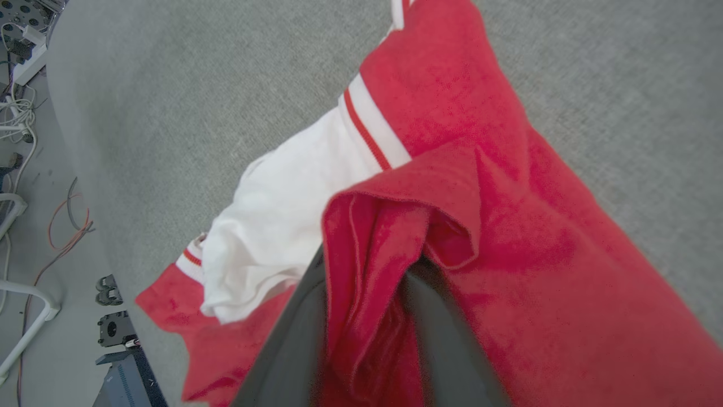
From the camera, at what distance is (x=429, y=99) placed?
0.093 meters

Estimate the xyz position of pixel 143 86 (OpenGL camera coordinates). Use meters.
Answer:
(-0.163, 0.088, -0.204)

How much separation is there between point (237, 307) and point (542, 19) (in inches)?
6.42

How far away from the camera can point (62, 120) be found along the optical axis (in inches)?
10.59

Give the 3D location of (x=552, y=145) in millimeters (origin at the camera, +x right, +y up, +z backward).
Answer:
(69, 20, -98)

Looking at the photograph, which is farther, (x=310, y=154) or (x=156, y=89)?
(x=156, y=89)

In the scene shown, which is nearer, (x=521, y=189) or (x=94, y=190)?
(x=521, y=189)

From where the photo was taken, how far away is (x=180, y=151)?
0.572 feet

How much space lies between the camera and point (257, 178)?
11.4cm

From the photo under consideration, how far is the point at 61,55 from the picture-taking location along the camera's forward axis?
288 millimetres

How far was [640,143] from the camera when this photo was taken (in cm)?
8.8

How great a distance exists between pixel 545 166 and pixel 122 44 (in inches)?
12.68

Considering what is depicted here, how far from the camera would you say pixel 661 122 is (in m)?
0.087

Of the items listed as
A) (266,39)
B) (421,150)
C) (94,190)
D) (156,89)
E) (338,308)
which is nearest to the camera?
(338,308)

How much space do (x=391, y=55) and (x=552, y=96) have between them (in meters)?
0.061

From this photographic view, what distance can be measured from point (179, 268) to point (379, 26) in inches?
5.92

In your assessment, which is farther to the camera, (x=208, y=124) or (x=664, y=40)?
(x=208, y=124)

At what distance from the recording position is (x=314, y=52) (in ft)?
0.466

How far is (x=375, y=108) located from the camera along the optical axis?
4.01 inches

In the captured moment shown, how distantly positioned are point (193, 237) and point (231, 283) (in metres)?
0.070

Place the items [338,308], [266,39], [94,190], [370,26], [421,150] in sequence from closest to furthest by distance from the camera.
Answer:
1. [338,308]
2. [421,150]
3. [370,26]
4. [266,39]
5. [94,190]

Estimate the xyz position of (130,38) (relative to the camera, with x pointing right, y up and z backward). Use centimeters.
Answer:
(-19.2, 13.8, -22.3)

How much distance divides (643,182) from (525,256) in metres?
0.049
